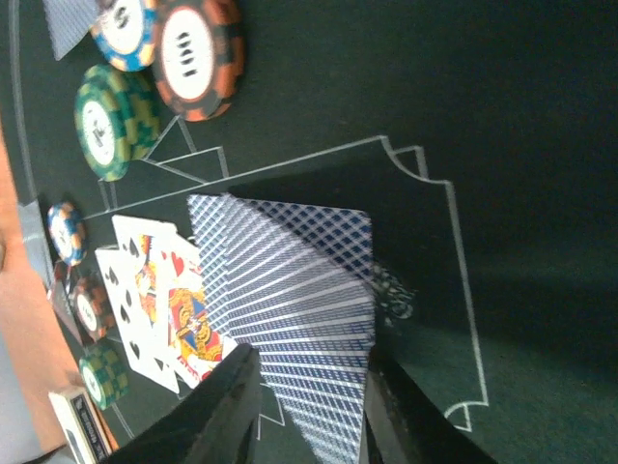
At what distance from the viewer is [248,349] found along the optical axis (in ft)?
0.273

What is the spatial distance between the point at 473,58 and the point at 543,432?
0.285ft

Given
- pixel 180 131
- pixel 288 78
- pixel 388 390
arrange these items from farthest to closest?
1. pixel 180 131
2. pixel 288 78
3. pixel 388 390

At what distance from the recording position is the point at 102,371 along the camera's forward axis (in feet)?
0.857

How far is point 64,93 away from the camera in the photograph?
0.209 meters

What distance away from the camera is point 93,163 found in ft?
0.554

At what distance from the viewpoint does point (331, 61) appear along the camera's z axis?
3.86 inches

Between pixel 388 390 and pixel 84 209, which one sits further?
pixel 84 209

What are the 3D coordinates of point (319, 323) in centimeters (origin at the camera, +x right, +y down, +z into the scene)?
(0.3, 2.9, 11.9)

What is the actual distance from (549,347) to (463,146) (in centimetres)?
4.8

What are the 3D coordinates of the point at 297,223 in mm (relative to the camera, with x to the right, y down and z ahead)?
(-4, -2, 119)

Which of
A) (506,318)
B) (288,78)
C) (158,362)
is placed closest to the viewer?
(506,318)

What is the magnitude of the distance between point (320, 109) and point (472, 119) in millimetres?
41

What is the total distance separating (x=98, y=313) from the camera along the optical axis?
9.61 inches

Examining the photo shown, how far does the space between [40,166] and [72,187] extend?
0.180ft

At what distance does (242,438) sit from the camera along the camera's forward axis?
0.257ft

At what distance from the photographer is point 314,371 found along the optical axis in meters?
0.123

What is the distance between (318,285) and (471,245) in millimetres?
48

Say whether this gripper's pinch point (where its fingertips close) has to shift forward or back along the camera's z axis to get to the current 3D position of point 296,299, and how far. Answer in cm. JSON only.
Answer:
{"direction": "forward", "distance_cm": 2.8}

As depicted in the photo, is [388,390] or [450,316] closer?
[388,390]

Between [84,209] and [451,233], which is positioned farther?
[84,209]

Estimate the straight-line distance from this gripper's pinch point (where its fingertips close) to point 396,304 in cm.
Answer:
2.9

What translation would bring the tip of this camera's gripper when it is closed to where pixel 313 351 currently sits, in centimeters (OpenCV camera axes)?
(0.0, 0.5, 2.7)

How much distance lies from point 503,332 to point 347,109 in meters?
0.067

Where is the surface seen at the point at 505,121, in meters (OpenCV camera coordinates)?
(0.040, -0.022, 0.077)

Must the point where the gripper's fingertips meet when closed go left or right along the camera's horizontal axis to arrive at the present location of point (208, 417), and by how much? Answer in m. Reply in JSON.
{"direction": "left", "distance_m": 0.016}

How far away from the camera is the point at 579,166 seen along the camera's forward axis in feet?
0.232
